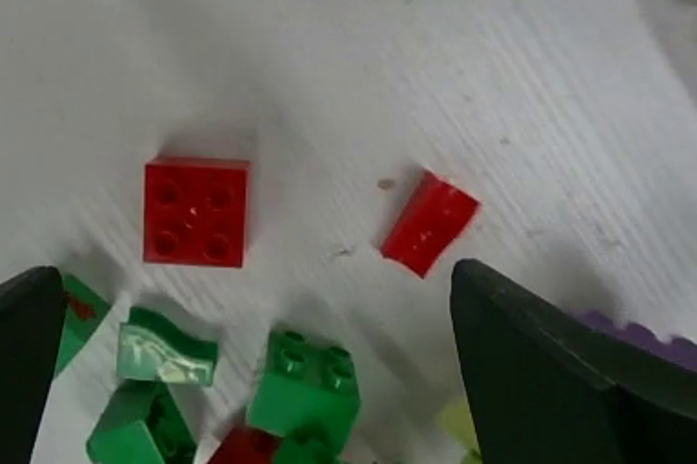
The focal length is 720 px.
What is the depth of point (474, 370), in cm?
13.2
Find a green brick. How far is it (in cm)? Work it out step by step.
Location: (155, 352)
Endpoints: (118, 341), (218, 351)
Apparent size = √((218 − 118)² + (351 − 341)²) = 100 px
Actual size ≈ 3.4 cm
Distance = focal length × actual size ÷ apparent size = 720 × 3.4 ÷ 100 = 24.5 cm
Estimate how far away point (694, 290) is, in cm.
24.2
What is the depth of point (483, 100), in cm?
23.2
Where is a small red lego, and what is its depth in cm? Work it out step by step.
Location: (195, 197)
Endpoints: (192, 265), (197, 159)
Apparent size = √((197 − 192)² + (265 − 159)²) = 106 px
Actual size ≈ 3.3 cm
Distance = focal length × actual size ÷ apparent size = 720 × 3.3 ÷ 106 = 22.4 cm
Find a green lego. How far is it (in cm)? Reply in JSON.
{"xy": [142, 444], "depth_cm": 22.4}
